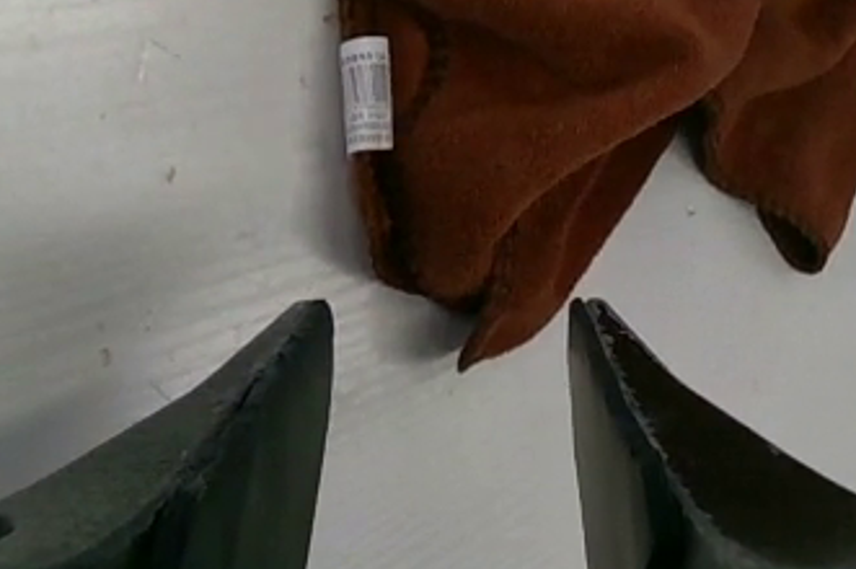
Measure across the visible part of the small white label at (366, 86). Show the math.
Physical span ~ 2.4 cm
Opposite edges: (364, 37), (370, 148)
Span in pixels = sqrt((370 - 364)**2 + (148 - 37)**2) = 111 px
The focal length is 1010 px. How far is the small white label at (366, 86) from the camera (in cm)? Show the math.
Distance from the camera = focal length * physical span / span in pixels = 1010 * 2.4 / 111 = 21.8 cm
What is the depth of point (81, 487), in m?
0.081
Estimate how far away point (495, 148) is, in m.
0.206
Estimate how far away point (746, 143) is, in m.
0.294
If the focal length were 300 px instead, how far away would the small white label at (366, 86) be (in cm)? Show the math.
Distance from the camera = focal length * physical span / span in pixels = 300 * 2.4 / 111 = 6.5 cm
